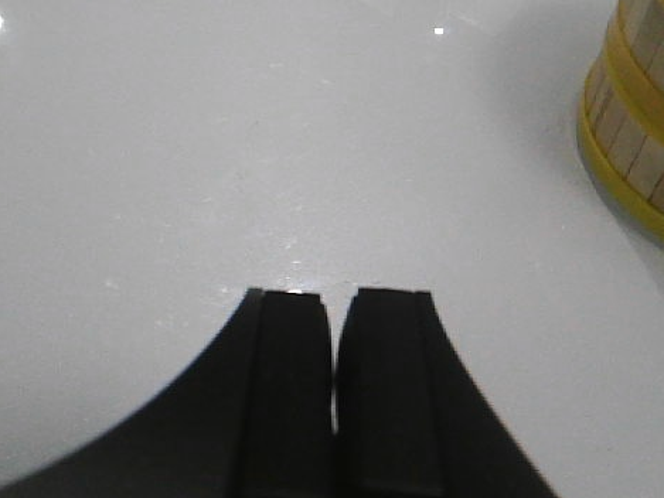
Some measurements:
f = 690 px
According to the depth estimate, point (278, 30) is forty-nine centimetres from the camera.
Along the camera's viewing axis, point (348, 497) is eight centimetres out.
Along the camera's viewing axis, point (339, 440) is nine centimetres out.
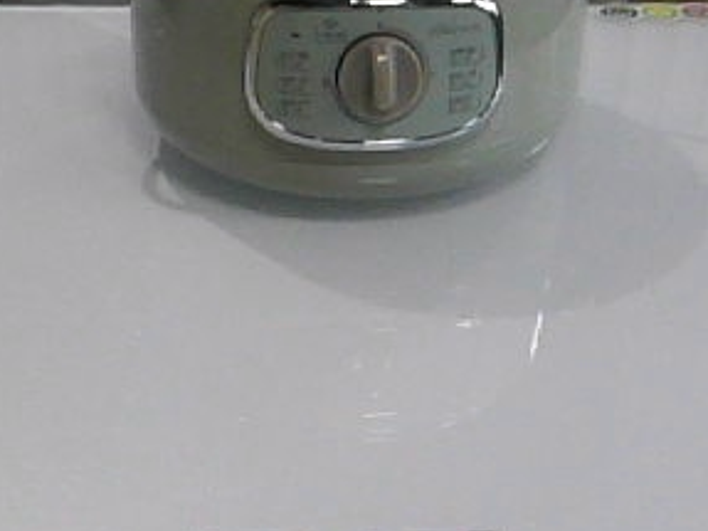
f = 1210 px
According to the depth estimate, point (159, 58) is sixty-one centimetres from the camera.
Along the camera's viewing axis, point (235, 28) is fifty-seven centimetres out.
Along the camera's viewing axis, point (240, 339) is fifty-three centimetres out.
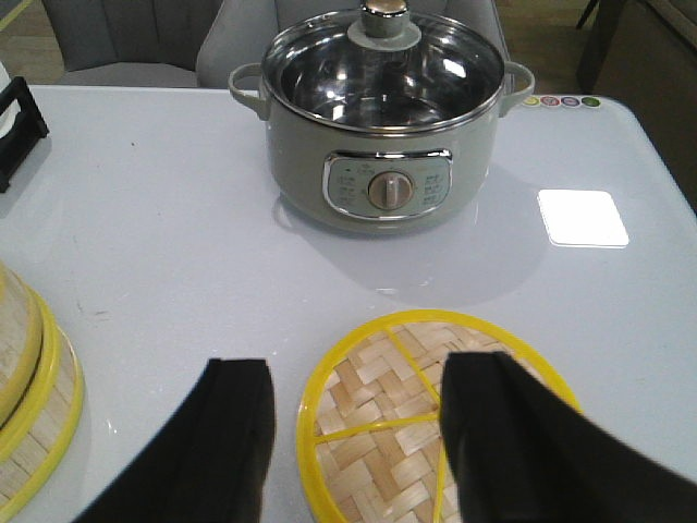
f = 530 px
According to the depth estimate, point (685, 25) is one hundred twenty-two centimetres from the camera.
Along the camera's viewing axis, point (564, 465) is seven centimetres out.
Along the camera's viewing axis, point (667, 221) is fifty-nine centimetres out.
